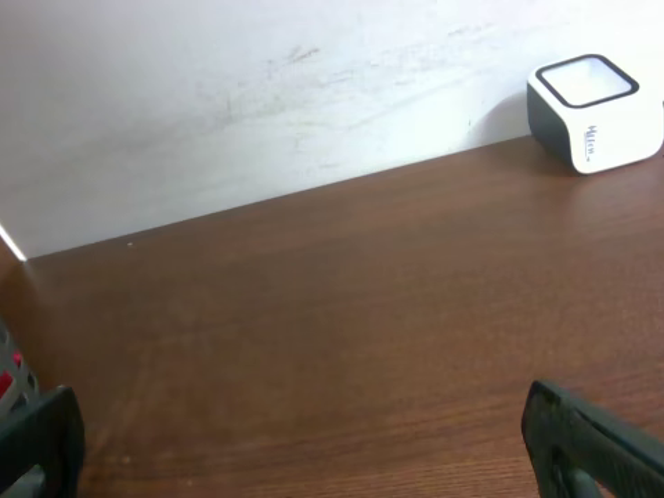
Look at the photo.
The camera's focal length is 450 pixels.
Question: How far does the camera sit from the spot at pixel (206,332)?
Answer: 41.4 cm.

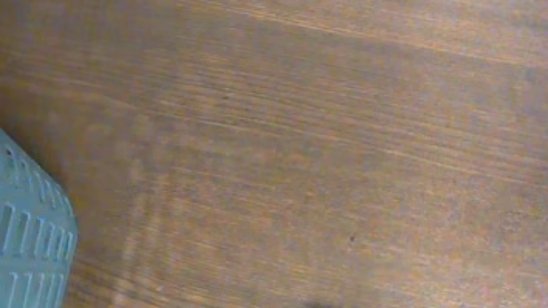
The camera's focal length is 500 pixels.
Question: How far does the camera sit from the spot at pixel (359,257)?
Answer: 40.6 cm.

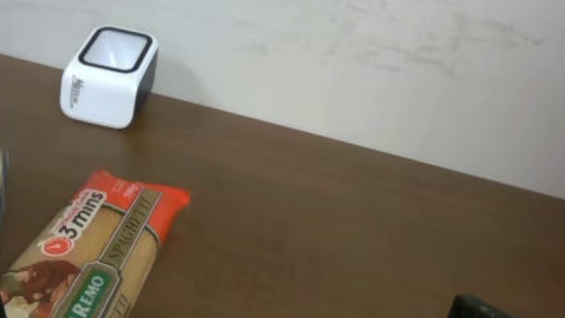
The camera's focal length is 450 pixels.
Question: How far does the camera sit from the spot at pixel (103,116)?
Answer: 51.4 cm.

